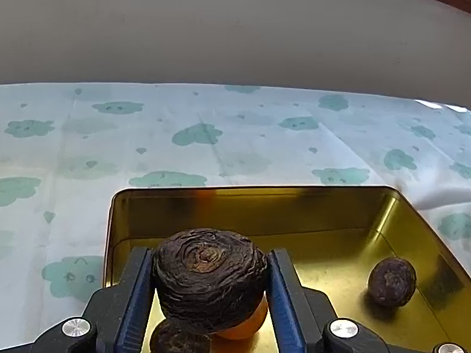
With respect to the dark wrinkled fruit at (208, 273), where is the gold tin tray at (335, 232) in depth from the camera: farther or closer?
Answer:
Farther
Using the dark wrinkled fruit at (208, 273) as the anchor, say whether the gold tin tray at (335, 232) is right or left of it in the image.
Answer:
Right
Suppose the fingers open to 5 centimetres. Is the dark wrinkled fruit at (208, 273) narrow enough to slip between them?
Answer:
Yes
